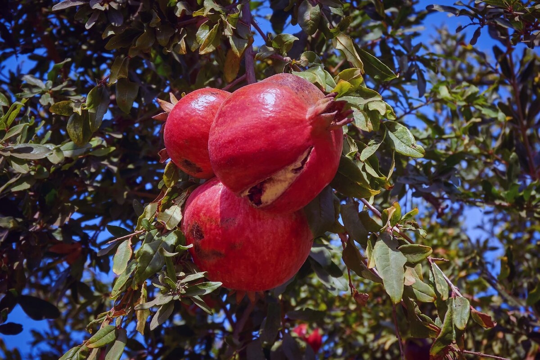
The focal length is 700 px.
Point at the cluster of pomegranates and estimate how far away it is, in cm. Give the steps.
Location: (254, 174)
Edge pixels: (235, 289), (273, 75)
Size in pixels = √((273 − 235)² + (289 − 75)²) = 217 px
True size ≈ 14.2 cm
Depth = focal length × true size / size in pixels = 700 × 14.2 / 217 = 45.8 cm
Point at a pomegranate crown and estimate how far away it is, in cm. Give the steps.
Location: (330, 113)
Edge pixels: (308, 111), (351, 114)
Size in pixels = √((351 − 308)² + (114 − 111)²) = 43 px
True size ≈ 2.7 cm
Depth = focal length × true size / size in pixels = 700 × 2.7 / 43 = 44.0 cm
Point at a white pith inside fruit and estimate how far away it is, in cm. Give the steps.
Location: (276, 182)
Edge pixels: (250, 202), (312, 149)
Size in pixels = √((312 − 250)² + (202 − 149)²) = 82 px
True size ≈ 5.2 cm
Depth = focal length × true size / size in pixels = 700 × 5.2 / 82 = 44.4 cm
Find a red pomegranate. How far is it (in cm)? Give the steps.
Location: (277, 142)
Edge pixels: (223, 184), (335, 94)
Size in pixels = √((335 − 223)² + (184 − 94)²) = 144 px
True size ≈ 8.9 cm
Depth = focal length × true size / size in pixels = 700 × 8.9 / 144 = 43.3 cm
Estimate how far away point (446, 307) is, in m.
0.499
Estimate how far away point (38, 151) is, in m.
0.603
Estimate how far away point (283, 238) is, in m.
0.476
